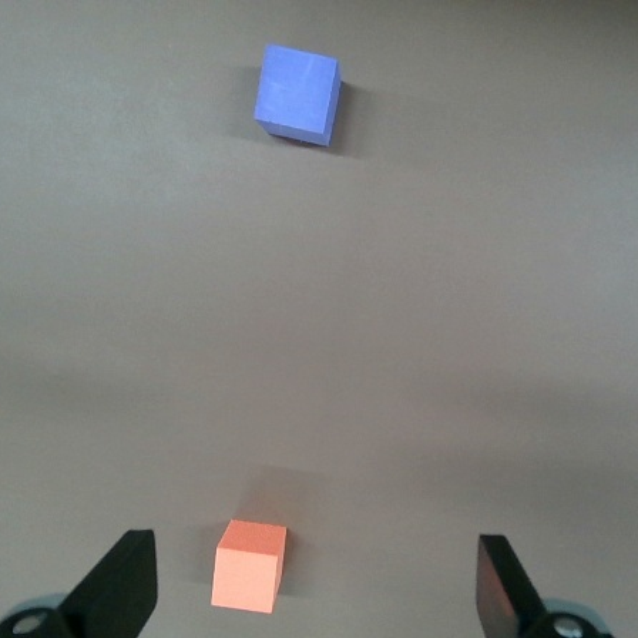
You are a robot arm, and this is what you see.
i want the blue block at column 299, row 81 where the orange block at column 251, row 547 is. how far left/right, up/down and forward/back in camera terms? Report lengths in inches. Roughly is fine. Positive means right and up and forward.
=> -2, -16, 4
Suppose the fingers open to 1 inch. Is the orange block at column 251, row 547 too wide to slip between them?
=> yes
